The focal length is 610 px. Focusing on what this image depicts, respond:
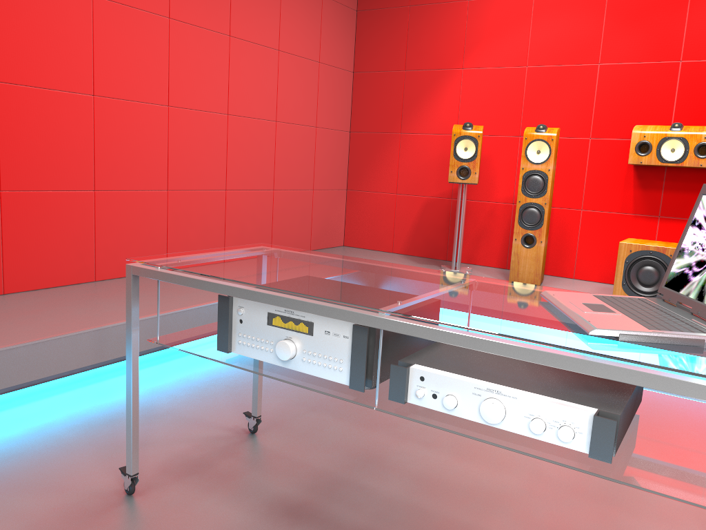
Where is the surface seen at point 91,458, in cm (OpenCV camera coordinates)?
(-83, 62, 195)

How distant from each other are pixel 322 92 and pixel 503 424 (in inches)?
163

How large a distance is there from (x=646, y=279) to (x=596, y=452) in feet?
9.45

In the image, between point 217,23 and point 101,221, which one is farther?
point 217,23

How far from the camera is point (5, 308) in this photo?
272 cm

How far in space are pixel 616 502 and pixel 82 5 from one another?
3.23 metres

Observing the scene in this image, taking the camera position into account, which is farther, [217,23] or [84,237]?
[217,23]

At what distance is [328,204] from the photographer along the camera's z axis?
519 cm

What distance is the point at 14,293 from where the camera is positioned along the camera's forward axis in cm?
301

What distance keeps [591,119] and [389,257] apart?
5.91ft

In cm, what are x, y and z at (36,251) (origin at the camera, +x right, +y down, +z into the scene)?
(-159, -7, 308)

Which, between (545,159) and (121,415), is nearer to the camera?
(121,415)

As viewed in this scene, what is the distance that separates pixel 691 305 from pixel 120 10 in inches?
125

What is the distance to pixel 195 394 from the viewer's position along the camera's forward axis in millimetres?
2525

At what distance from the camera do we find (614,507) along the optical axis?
1844 mm

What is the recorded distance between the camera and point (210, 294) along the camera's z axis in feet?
10.7

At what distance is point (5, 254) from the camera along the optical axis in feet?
9.67

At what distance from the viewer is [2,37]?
2.80 meters

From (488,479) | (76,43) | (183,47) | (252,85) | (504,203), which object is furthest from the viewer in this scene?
(504,203)

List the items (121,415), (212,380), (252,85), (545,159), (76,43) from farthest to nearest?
1. (252,85)
2. (545,159)
3. (76,43)
4. (212,380)
5. (121,415)

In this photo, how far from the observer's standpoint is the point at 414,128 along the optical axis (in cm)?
498

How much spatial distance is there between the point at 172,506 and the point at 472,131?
3.21 m

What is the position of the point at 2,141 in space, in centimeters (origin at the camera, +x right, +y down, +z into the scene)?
(-164, -58, 287)
